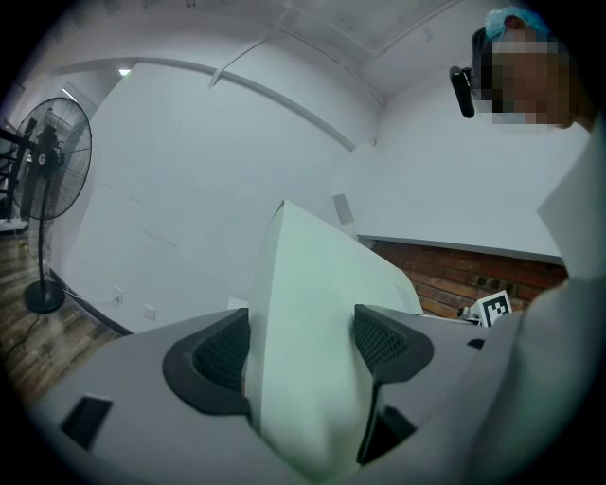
The point at pixel (312,312) is how far from the camera, in inches? Roughly is fine. Digits only.
3

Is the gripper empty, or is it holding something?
Holding something pale and boxy

Distance of the spot at pixel (174,302) from the lens, in inches? Roughly is fine. Digits only.
28

Tell me the distance from the viewpoint to the spot at pixel (171,283). [inches] Roughly is fine. Digits only.
27

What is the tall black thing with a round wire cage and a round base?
A pedestal fan

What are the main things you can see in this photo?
Gripper jaws, a pale boxy object, a fan, a person, white walls, bricks

Between the point at pixel (312,312) and the spot at pixel (329,144), how far is it, in inches? Roughly is fine. Digits only.
51

